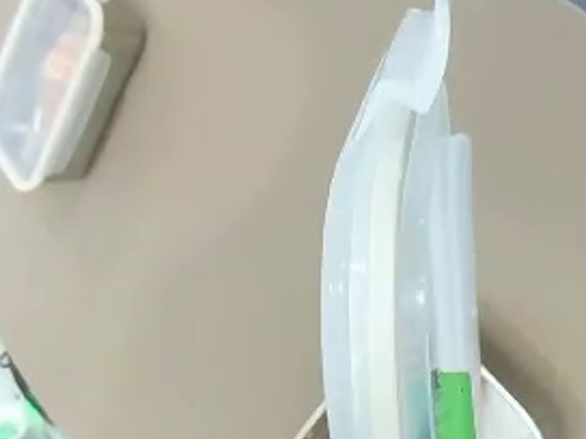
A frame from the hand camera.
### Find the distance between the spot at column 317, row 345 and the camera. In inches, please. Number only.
21.9

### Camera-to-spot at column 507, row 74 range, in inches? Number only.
18.1

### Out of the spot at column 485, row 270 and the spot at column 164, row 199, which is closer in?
spot at column 485, row 270

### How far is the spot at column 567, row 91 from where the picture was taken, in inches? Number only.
17.2

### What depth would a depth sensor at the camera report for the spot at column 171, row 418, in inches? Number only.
26.1

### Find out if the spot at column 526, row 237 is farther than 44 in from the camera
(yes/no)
no

